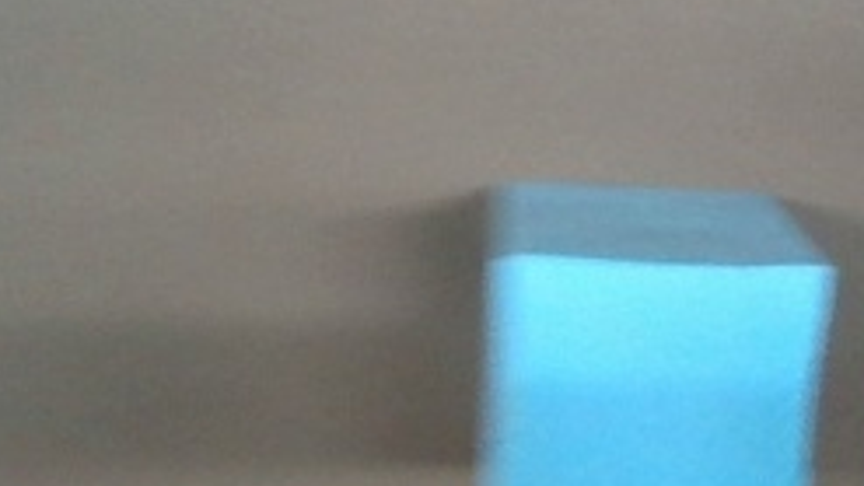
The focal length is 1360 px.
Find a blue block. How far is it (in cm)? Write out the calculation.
Location: (652, 417)
Edge pixels: (484, 370), (819, 383)
Size in pixels = sqrt((819 - 484)**2 + (383 - 370)**2) = 335 px
Real size ~ 6.3 cm
Depth = focal length * real size / size in pixels = 1360 * 6.3 / 335 = 25.6 cm
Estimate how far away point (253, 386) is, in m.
0.311
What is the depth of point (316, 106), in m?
0.300
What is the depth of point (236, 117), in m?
0.300
